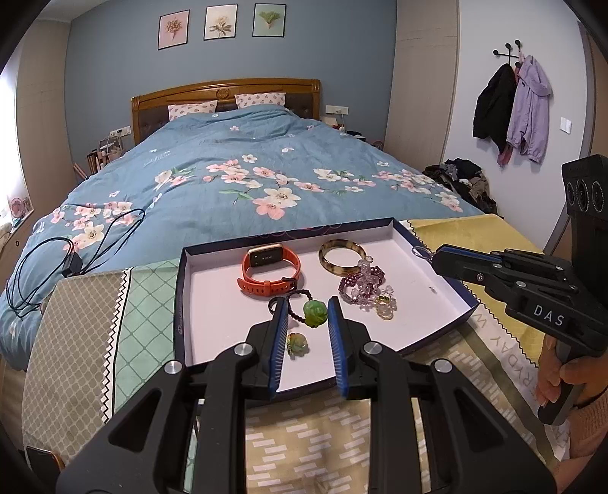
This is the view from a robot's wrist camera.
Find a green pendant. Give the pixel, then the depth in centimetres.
(315, 313), 12 centimetres

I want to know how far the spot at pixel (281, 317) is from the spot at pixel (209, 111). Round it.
~206 centimetres

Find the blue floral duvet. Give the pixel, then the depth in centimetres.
(266, 170), 77 centimetres

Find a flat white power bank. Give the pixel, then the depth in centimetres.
no flat white power bank in this image

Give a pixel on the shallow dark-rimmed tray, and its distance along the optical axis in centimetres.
(212, 304), 23 centimetres

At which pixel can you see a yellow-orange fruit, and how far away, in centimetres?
not visible

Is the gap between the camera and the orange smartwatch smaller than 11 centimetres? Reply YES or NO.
NO

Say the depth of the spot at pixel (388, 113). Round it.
~228 centimetres

